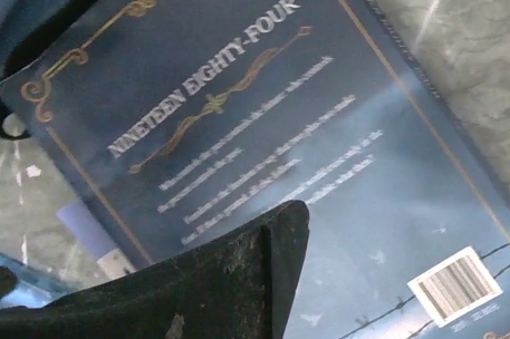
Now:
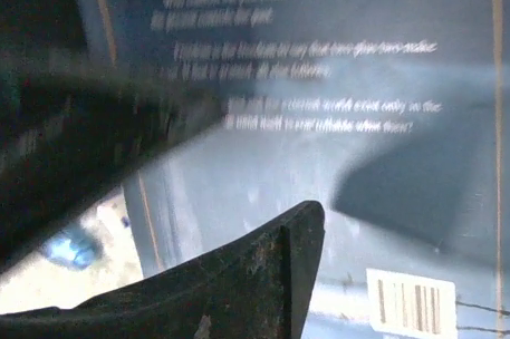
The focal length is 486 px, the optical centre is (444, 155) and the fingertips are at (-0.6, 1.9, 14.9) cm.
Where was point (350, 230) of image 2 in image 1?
[377, 260]
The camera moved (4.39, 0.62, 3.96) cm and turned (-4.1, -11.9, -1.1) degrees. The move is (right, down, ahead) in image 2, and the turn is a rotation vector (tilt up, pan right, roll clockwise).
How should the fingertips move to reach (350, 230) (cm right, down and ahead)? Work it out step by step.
In image 1: (377, 260)
Lens distortion: small
Without the rotation = (377, 260) rotated by (4.1, 11.9, 1.1) degrees = (477, 223)
Parallax in x = 477 - 350 = 127 px
Pixels from centre = 477 - 444 = 33 px
Depth = (focal length · move right - pixels from centre · move ahead) / parallax = (486 · 4.39 - 33 · 3.96) / 127 = (2133.54 - 130.68) / 127 = 2002.86 / 127 = 15.8 cm
Right of the camera = (x - centre x) · depth / focal length = (350 - 444) · 15.8 / 486 = -3.1 cm
Down from the camera = (y - centre y) · depth / focal length = (230 - 155) · 15.8 / 486 = 2.4 cm
From the fingertips = (right, down, depth) - fingertips = (-3.1, 2.4, 15.8) - (-0.6, 1.9, 14.9) = (-2.5, 0.5, 0.9) cm
Between the fingers? maybe
